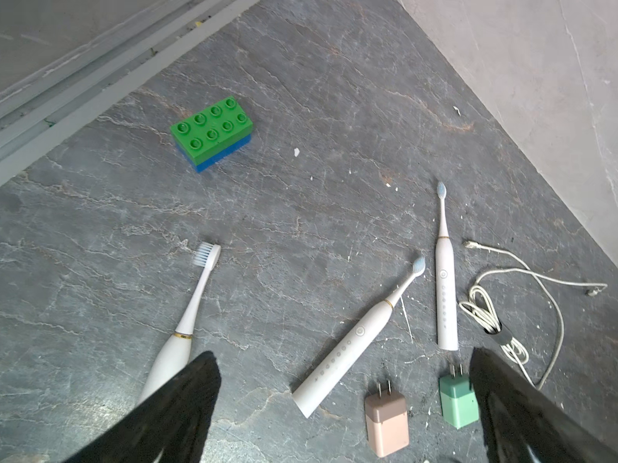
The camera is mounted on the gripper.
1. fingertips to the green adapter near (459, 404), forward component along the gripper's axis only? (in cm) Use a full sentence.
Moving straight along its axis, the tool tip reaches the level of the green adapter near (459, 404) after 12.2 centimetres.
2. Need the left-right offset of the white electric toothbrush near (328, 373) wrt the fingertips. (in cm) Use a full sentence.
Relative to the jaws, the side-to-side position of the white electric toothbrush near (328, 373) is 1.8 centimetres to the left.
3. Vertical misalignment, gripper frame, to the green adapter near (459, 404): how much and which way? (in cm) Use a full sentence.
Measured in the wrist cam image, the green adapter near (459, 404)'s vertical distance from the end effector's aim line is 23.5 centimetres down.
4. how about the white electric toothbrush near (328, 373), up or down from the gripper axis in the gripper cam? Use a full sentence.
In this camera frame, the fingers aim at the white electric toothbrush near (328, 373) once they move down.
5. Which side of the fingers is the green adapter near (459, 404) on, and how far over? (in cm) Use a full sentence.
Relative to the jaws, the side-to-side position of the green adapter near (459, 404) is 13.6 centimetres to the right.
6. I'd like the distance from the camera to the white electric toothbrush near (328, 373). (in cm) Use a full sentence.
Relative to the camera, the white electric toothbrush near (328, 373) sits at a depth of 25.7 centimetres.
